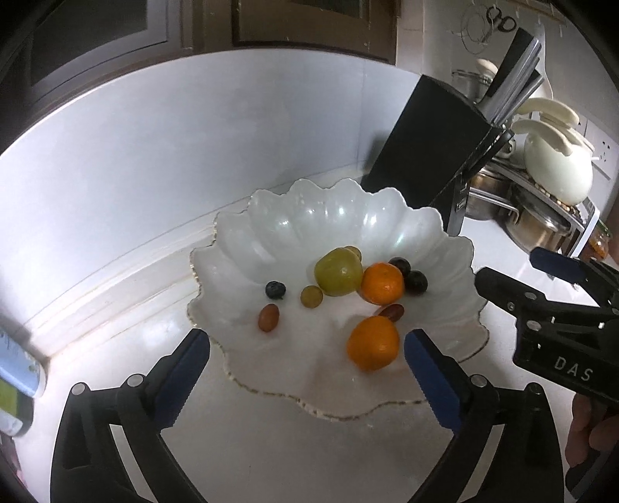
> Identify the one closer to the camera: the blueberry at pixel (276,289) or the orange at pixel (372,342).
The orange, it seems.
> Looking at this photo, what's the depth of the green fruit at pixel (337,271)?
About 22.2 centimetres.
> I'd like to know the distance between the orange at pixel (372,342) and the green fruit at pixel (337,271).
Somewhere around 7.5 centimetres.
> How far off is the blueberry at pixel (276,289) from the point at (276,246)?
Roughly 6.4 centimetres in a straight line.
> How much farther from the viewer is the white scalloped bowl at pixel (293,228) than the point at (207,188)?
Something like 4.9 centimetres.
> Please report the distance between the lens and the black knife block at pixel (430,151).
That's 24.6 centimetres.
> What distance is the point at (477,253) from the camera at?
Depth: 31.3 centimetres.
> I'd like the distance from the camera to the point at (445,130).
I'd say 21.4 centimetres.
